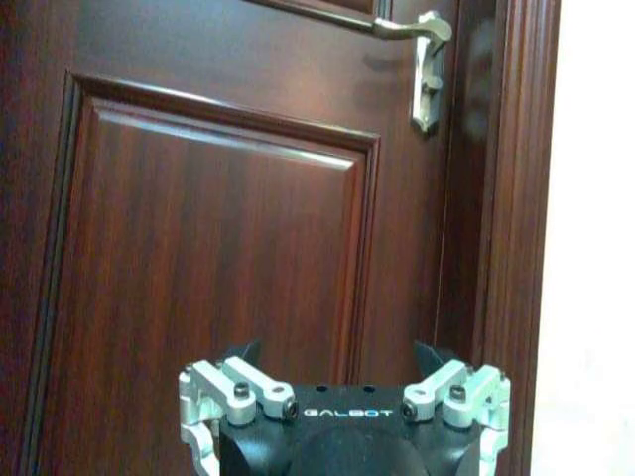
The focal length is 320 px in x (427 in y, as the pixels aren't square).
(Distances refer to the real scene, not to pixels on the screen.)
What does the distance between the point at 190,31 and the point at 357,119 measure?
0.868 ft

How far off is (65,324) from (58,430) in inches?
4.19

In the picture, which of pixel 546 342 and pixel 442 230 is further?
pixel 442 230

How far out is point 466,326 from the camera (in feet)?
1.380

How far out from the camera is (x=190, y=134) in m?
0.459

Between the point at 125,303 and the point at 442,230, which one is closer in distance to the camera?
the point at 125,303

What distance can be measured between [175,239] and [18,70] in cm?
26.3

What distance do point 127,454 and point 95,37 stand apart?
438 millimetres

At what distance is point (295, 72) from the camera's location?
0.483 m

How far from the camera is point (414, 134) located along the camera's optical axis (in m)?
0.507

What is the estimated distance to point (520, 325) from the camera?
39.1cm

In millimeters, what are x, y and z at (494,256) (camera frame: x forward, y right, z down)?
(402, 216, 13)

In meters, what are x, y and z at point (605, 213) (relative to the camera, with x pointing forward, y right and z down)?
(0.440, 0.391, -0.030)

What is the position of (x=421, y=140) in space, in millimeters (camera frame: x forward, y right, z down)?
(508, 155, -122)

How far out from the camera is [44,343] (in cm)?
42.3

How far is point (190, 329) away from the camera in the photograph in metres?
0.453

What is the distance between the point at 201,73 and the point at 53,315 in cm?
32.1

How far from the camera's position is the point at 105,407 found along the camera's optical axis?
0.435 metres

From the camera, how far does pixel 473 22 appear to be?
0.481 meters

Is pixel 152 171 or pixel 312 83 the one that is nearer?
pixel 152 171

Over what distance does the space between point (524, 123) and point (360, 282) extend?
0.882 ft
